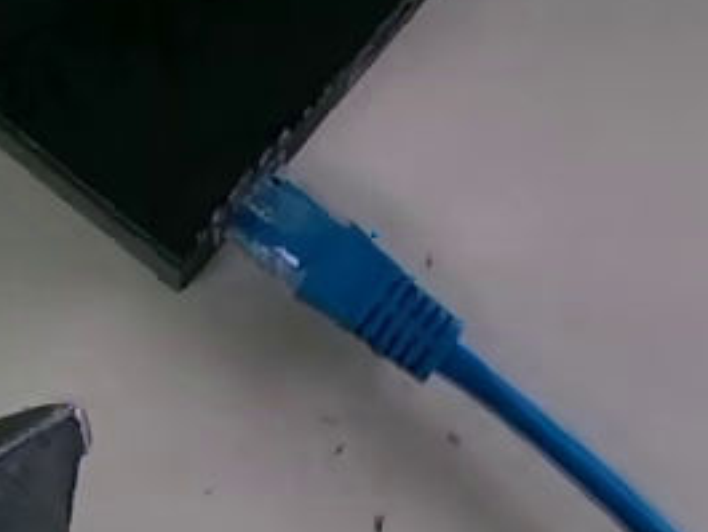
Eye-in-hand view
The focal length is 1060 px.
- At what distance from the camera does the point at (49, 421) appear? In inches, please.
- 3.6 inches.
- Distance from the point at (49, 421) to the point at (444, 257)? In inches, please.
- 2.8 inches.
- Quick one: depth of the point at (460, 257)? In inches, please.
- 5.9 inches.
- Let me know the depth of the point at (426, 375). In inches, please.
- 5.4 inches.
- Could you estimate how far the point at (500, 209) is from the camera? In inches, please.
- 6.0 inches.
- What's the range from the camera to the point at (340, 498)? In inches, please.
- 5.5 inches.
